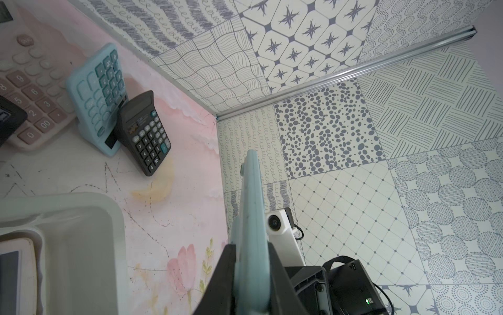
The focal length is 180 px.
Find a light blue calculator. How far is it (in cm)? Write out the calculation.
Position in the image: (95, 83)
Endpoints: (88, 58), (113, 155)
Size in the image = √((113 - 88)² + (155 - 58)²) = 100 px
Real size ≈ 15.2 cm
Depth = focal length × real size / size in the image = 180 × 15.2 / 100 = 27.4 cm
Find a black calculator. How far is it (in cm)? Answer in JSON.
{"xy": [140, 132], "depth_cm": 35.9}
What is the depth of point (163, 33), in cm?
43.7
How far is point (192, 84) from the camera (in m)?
0.632
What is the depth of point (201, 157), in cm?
61.7
